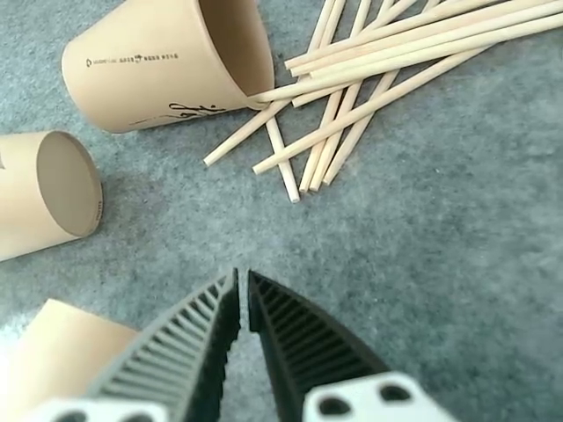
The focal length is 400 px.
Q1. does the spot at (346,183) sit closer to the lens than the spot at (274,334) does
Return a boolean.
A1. false

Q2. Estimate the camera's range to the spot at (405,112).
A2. 16.1 cm

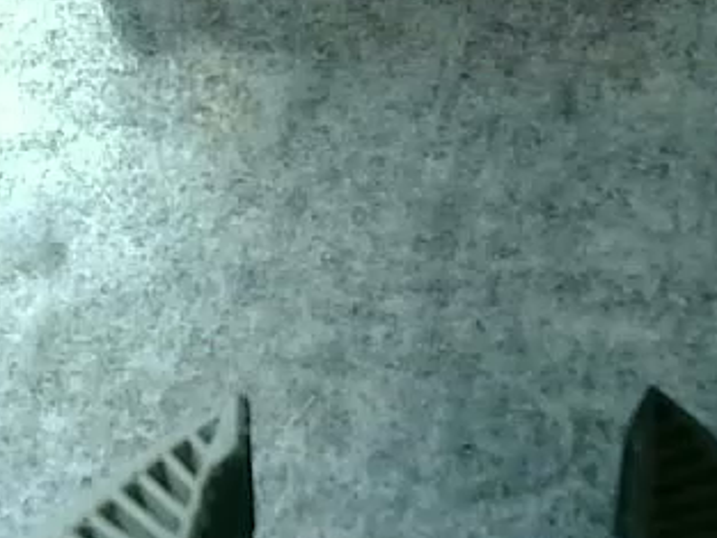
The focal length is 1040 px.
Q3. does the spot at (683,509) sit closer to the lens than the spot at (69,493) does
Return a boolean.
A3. true

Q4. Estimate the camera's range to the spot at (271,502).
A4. 15.7 cm

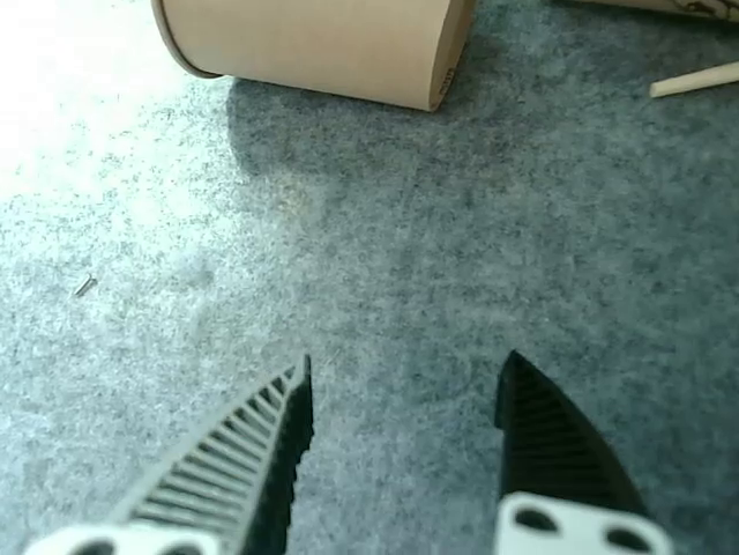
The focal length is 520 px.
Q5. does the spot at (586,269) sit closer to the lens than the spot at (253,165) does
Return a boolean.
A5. true

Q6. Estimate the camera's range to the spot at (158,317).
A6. 17.7 cm

